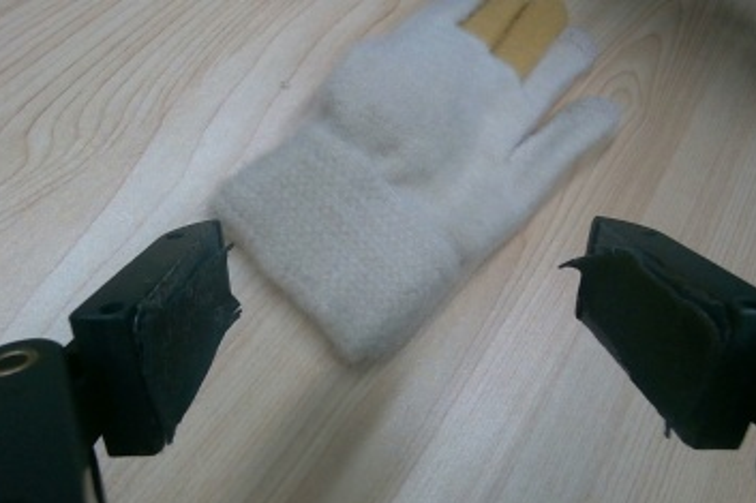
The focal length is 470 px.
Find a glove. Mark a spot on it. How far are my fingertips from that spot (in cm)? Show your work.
Where the fingertips would meet: at (395, 236), depth: about 10.8 cm
Glove: at (380, 204), depth: about 16.4 cm
Forward = object depth - fingertip depth = 16.4 - 10.8 = 5.6 cm
Right of the fingertips: about -0.3 cm
Down from the fingertips: about -1.4 cm
Straight-line distance = sqrt(forward^2 + right^2 + down^2) = sqrt(5.6^2 + (-0.3)^2 + (-1.4)^2) = 5.8 cm
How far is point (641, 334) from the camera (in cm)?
8.4
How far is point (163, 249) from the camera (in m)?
0.090
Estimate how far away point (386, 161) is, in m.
0.169
